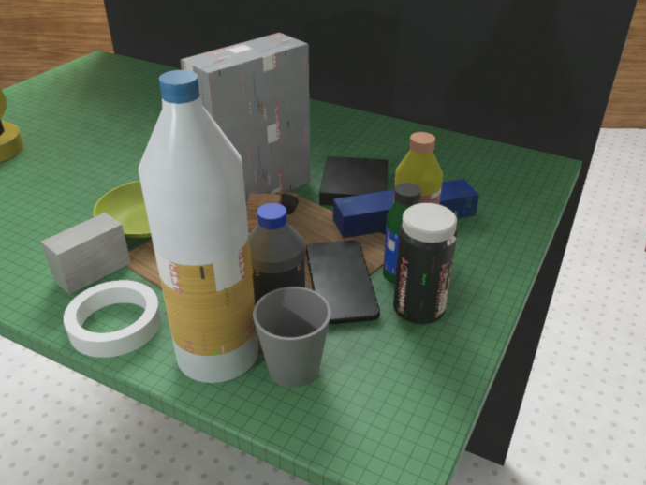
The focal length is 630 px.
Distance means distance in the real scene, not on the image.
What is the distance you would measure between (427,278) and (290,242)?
6.02 inches

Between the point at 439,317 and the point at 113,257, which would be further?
the point at 113,257

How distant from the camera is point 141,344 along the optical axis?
0.700m

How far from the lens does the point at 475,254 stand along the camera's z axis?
834 millimetres

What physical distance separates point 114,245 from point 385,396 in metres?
0.384

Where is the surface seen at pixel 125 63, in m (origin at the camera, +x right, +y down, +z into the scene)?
(-0.428, -0.390, 1.387)

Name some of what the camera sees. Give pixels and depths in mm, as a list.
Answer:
- phone [343,281]: 772 mm
- bottle [199,235]: 544 mm
- box [352,178]: 950 mm
- block [86,252]: 759 mm

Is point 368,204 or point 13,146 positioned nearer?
point 368,204

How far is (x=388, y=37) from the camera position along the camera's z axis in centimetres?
115.4

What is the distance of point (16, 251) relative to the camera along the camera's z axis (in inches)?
33.12

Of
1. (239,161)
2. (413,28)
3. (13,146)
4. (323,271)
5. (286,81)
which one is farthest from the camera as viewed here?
(413,28)

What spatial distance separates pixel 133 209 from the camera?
91.0 centimetres

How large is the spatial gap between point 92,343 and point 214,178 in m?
0.270

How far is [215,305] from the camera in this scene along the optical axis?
59.4cm

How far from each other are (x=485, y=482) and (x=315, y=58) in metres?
1.118

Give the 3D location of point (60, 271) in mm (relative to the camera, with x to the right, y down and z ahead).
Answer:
(-309, 35, 752)

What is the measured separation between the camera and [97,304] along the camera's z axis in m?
0.746

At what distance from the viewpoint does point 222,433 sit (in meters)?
0.620
